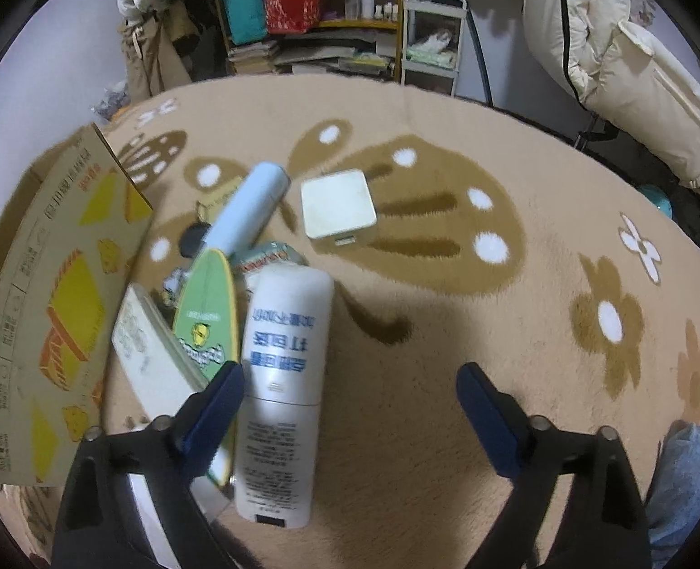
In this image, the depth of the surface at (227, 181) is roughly 0.22 meters.
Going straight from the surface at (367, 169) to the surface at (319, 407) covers 0.18 meters.
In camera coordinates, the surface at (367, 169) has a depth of 0.21 meters.
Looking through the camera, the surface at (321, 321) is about 0.13 meters away.
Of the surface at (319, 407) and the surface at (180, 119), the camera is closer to the surface at (319, 407).
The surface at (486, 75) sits 0.82 meters from the camera.
